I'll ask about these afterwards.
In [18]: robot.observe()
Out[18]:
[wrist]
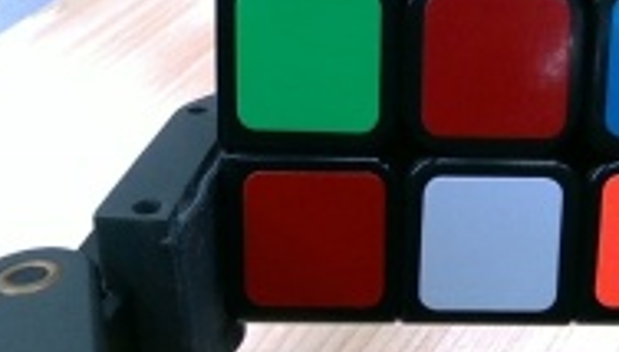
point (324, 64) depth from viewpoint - 7.9 centimeters
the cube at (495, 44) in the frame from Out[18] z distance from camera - 7.6 centimeters
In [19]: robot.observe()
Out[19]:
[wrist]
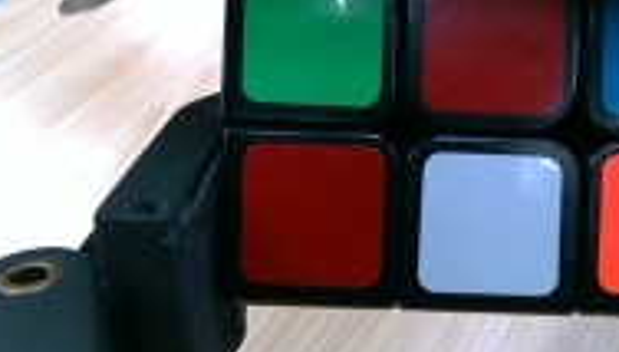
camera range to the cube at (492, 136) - 8.3 centimeters
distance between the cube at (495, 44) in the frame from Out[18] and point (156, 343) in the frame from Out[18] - 4.8 centimeters
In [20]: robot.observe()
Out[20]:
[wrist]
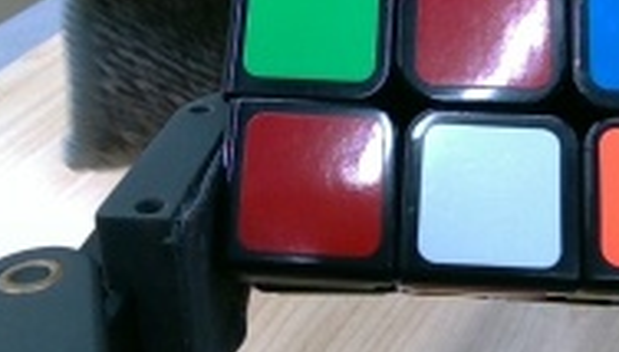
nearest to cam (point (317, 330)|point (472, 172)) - Point (472, 172)
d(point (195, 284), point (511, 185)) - 3.8 centimeters
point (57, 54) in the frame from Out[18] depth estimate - 45.6 centimeters
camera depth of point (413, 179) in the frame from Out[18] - 8.1 centimeters
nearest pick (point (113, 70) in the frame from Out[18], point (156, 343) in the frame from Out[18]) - Point (156, 343) in the frame from Out[18]
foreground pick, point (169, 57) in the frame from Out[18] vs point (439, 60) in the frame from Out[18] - Point (439, 60) in the frame from Out[18]
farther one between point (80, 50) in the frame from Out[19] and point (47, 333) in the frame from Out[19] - Point (80, 50) in the frame from Out[19]
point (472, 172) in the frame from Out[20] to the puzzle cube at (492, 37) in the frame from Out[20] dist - 1.8 centimeters
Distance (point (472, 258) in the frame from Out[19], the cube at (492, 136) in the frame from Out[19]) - 1.4 centimeters
